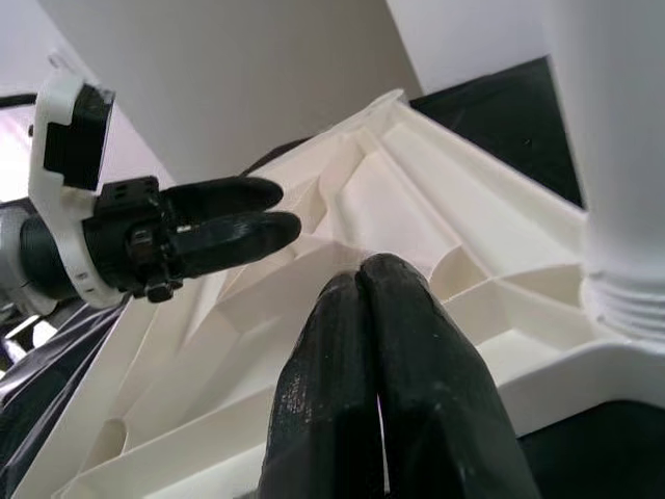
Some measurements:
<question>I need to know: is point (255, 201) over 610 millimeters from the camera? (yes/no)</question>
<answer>no</answer>
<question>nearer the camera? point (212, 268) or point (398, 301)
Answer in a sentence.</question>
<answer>Depth-wise, of point (212, 268) and point (398, 301), the nearer is point (398, 301).</answer>
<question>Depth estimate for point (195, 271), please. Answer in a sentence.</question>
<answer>From the lens, point (195, 271) is about 207 millimeters away.</answer>
